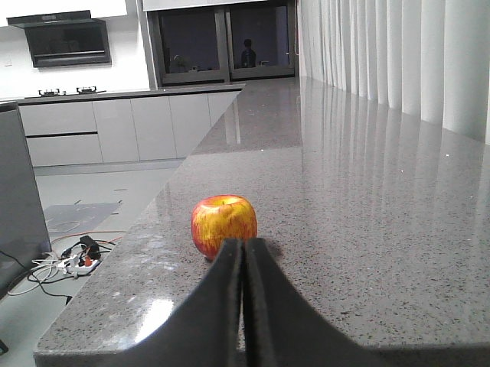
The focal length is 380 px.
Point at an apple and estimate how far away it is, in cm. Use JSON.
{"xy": [223, 224], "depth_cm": 38.3}
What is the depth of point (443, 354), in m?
0.272
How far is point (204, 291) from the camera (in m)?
0.085
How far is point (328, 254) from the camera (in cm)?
41.0
